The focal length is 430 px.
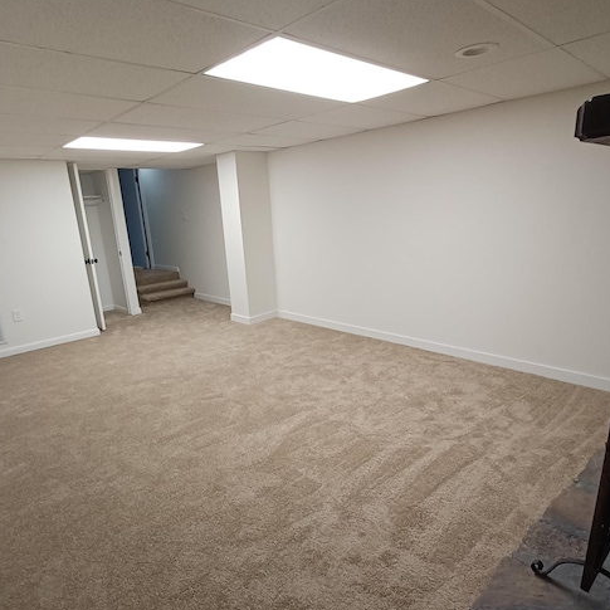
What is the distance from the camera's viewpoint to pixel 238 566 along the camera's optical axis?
1.83m

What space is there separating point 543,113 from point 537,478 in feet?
8.47

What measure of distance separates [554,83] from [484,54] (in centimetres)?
103

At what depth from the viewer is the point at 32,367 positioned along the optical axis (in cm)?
447

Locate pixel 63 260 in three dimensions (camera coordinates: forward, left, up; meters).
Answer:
(5.24, 2.99, 0.53)

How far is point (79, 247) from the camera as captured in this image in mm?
5352

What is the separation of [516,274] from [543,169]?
0.82 metres

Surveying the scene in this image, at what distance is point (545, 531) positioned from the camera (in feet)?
5.19

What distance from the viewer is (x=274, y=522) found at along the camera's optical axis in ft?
6.86

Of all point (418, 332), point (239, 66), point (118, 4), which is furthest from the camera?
point (418, 332)

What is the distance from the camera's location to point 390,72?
2.43 meters

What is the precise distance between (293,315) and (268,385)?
2.12 meters

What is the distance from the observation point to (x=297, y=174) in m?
5.27

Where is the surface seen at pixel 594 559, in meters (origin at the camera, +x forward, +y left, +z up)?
(1.12, -0.77, -0.68)

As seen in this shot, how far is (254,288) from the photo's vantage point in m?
5.70

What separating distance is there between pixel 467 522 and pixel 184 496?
1501 millimetres

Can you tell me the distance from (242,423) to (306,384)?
2.64ft

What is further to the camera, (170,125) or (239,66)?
(170,125)

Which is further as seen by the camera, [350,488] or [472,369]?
[472,369]

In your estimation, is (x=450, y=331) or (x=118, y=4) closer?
(x=118, y=4)

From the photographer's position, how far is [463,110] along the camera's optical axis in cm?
368

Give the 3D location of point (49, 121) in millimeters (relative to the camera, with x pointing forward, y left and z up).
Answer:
(2901, 1712, 1220)

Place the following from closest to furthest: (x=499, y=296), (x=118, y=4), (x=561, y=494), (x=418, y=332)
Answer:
1. (x=118, y=4)
2. (x=561, y=494)
3. (x=499, y=296)
4. (x=418, y=332)
